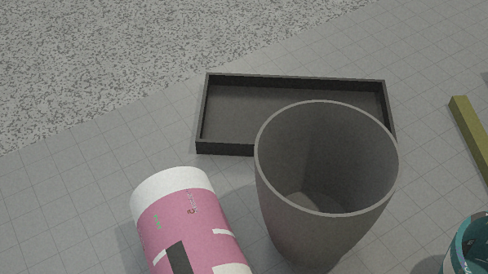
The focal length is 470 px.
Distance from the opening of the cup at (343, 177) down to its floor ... 6.8 cm
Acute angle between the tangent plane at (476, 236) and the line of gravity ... 6 deg
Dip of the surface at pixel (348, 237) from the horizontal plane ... 84 deg
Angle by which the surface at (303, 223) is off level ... 87 deg
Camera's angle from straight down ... 39 deg
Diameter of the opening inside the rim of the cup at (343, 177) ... 6.5 cm
